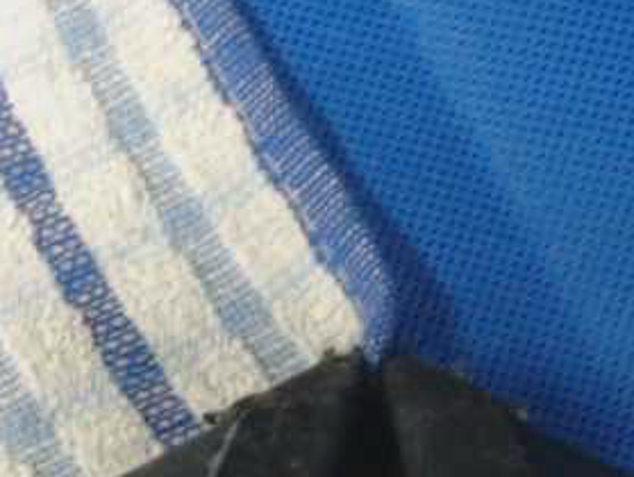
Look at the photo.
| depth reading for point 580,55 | 14 centimetres |
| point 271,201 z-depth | 15 centimetres |
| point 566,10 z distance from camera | 14 centimetres |
